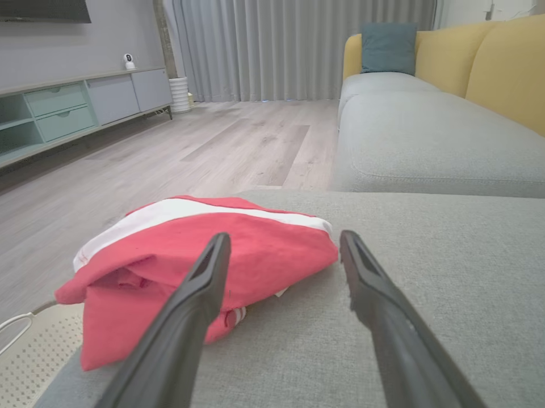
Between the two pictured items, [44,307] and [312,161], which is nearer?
[44,307]

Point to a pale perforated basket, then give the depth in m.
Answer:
[17,362], 0.523 m

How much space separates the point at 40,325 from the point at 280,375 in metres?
0.630

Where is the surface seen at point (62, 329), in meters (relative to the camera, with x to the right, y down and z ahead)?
(-0.457, 0.274, 0.594)

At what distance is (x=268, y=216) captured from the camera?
0.256 metres

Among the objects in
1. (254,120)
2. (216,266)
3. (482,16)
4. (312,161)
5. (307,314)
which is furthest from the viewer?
(254,120)

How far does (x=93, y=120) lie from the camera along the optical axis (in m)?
2.026

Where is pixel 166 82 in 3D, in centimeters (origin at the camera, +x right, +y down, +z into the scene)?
(-104.2, -120.1, 280.9)

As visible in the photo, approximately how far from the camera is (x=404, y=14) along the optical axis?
295.0 cm

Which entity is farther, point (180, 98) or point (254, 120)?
point (180, 98)

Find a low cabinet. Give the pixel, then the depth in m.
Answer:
(34, 119), 1.634 m

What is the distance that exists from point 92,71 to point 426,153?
2722 millimetres

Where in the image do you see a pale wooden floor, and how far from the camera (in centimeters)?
[148, 158], 185.2 centimeters

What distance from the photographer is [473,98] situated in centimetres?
126.8

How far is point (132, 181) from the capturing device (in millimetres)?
1534

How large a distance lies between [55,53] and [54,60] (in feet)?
0.177

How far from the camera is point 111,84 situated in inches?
84.76

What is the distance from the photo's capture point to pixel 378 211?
0.376 meters

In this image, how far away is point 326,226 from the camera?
0.275m

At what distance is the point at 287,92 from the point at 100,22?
6.656ft
